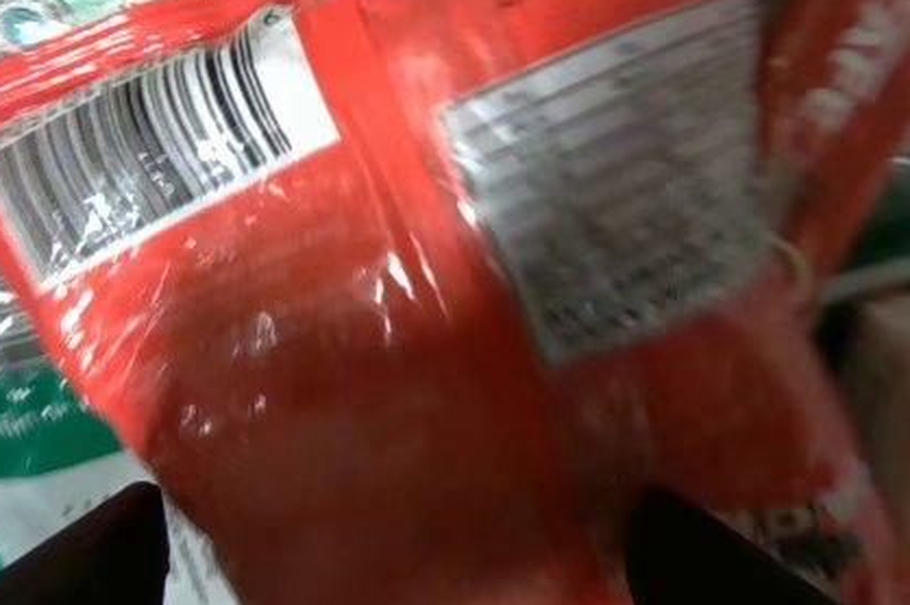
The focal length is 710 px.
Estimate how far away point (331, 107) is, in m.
0.081
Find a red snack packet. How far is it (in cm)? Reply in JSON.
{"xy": [355, 205], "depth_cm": 8.4}
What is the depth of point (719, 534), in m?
0.076
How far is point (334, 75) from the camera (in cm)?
8.1
